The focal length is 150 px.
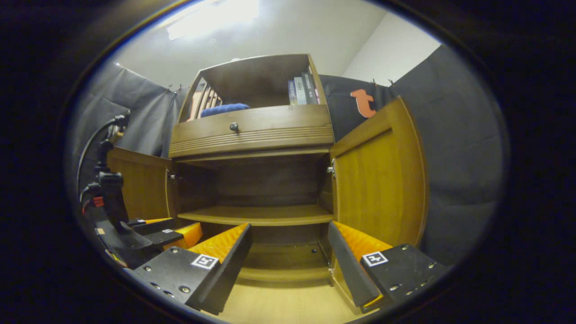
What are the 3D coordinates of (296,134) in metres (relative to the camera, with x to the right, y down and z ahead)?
(0.023, -0.096, 0.388)

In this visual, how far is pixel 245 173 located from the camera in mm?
740

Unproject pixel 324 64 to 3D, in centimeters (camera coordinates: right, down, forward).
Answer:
(57.1, -183.9, 172.1)

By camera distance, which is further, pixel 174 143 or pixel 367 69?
pixel 367 69

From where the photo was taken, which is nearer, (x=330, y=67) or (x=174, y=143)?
(x=174, y=143)

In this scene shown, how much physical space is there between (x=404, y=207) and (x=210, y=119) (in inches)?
21.20

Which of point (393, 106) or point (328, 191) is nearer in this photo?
point (393, 106)

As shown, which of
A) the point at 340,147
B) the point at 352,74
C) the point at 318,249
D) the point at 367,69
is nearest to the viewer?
the point at 340,147

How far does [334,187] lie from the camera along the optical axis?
14.73 inches

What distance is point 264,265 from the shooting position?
19.48 inches

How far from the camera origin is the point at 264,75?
671 millimetres

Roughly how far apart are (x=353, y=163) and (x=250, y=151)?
27.0 cm

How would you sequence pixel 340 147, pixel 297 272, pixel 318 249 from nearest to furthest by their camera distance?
pixel 340 147 → pixel 297 272 → pixel 318 249

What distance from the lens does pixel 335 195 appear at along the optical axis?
1.214 feet

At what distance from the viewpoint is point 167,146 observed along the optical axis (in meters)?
0.670

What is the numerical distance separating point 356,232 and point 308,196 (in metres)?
0.617

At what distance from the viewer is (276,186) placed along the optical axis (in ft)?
2.400

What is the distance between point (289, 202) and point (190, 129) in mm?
588

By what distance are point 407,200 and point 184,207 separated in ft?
2.136

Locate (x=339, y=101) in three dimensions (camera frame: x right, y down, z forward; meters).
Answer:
(0.353, -0.507, 0.866)

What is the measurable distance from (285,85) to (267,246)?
1.093 m

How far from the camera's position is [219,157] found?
0.395 meters

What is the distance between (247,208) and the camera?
24.24 inches
